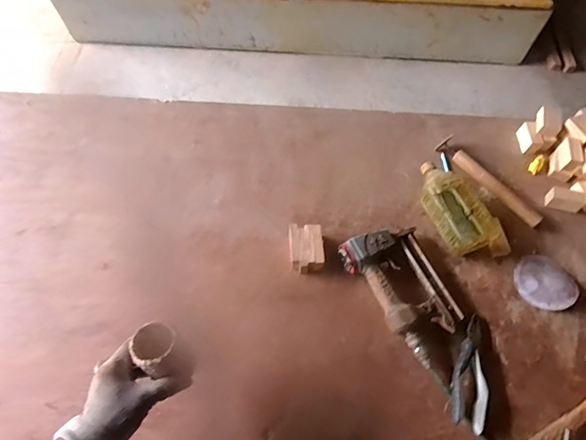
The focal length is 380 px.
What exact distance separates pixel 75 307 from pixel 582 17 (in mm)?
2779

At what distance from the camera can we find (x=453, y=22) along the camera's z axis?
1.826 metres

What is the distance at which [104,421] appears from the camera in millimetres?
469

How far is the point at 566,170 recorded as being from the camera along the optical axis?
826mm

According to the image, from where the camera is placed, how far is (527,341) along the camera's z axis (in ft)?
2.296

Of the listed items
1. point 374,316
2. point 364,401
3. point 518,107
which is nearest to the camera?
point 364,401

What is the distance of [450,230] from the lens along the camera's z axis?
757 millimetres

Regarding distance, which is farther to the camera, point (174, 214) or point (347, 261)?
point (174, 214)

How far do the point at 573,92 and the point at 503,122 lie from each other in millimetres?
1425

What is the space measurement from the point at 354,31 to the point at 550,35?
43.17 inches

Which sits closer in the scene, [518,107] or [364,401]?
[364,401]

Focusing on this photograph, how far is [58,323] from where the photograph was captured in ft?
2.334

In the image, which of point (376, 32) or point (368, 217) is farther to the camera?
point (376, 32)

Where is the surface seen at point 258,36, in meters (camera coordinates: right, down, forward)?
(-0.178, -0.949, 1.986)

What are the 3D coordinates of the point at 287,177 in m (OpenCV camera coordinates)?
(-0.012, -0.095, 0.859)

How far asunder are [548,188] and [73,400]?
1034 mm

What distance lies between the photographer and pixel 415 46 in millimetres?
1936

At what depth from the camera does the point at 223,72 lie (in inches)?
81.06

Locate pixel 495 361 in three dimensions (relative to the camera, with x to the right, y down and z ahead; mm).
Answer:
(364, 255, 676)

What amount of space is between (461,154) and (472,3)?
4.269 feet

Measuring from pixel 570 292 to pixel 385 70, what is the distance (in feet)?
5.105

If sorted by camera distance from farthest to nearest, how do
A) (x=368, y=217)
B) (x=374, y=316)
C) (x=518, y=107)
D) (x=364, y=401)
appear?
(x=518, y=107), (x=368, y=217), (x=374, y=316), (x=364, y=401)

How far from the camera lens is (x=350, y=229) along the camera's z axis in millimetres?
806
